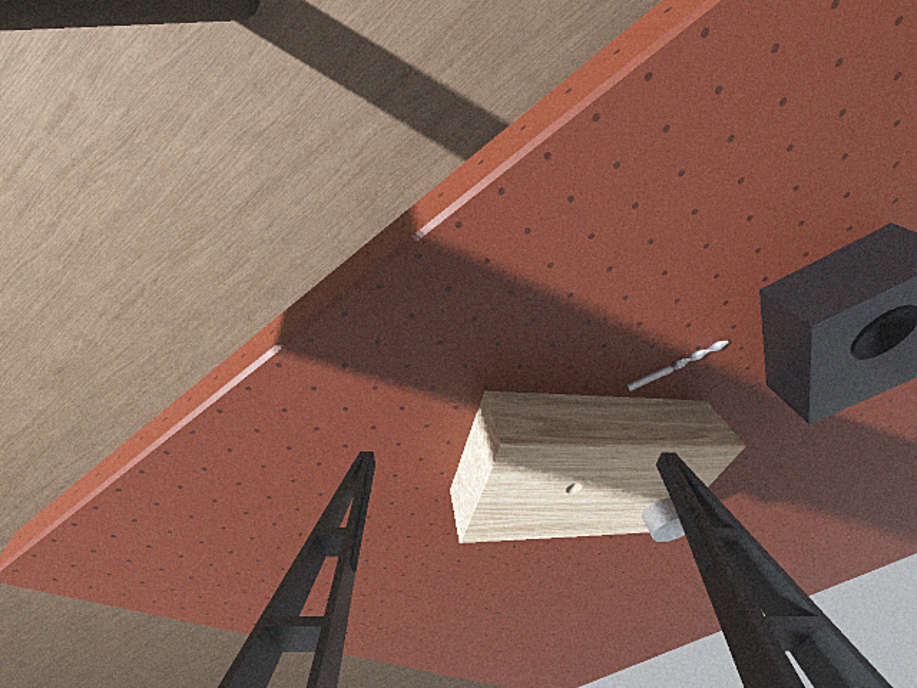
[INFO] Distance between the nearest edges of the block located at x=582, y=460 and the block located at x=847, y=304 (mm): 34 mm
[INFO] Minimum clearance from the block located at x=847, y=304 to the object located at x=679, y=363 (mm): 19 mm
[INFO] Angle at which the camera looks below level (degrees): 51°
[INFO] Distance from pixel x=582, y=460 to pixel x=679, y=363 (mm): 73 mm
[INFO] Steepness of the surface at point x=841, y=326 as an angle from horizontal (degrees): 0°
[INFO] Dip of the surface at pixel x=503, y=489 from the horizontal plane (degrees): 0°
